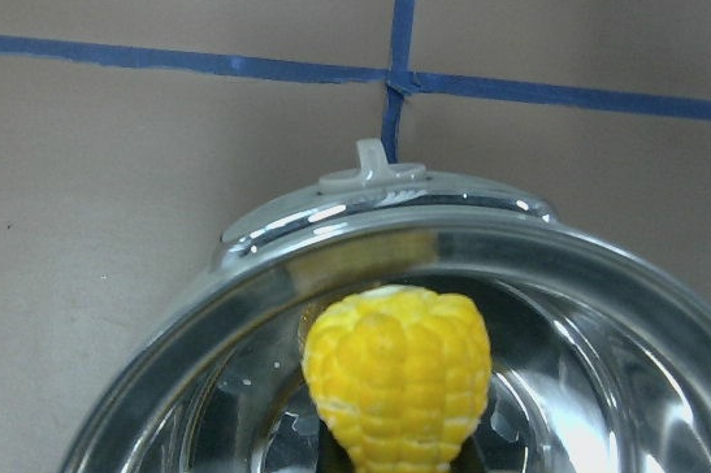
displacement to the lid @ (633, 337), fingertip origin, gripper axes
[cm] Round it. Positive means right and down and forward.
[+8, -2, +3]

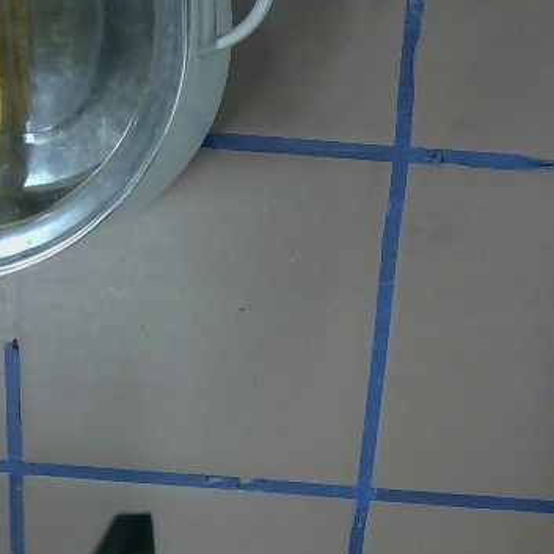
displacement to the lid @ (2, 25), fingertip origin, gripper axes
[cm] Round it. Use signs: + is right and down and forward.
[-17, -15, +22]

